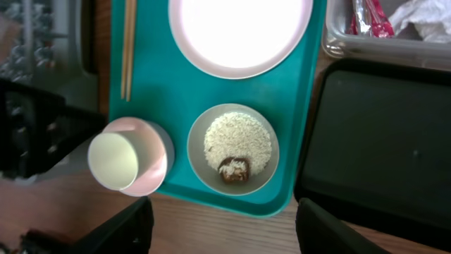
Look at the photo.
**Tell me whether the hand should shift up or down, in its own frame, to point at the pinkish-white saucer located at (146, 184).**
down

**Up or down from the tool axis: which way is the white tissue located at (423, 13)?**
up

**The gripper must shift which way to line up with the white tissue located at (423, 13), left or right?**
right

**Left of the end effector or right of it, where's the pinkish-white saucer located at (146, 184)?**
left

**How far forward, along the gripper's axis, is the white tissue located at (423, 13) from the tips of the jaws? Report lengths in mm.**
174

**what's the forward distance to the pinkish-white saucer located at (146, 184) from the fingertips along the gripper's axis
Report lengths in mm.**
210

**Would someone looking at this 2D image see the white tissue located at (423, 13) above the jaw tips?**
yes

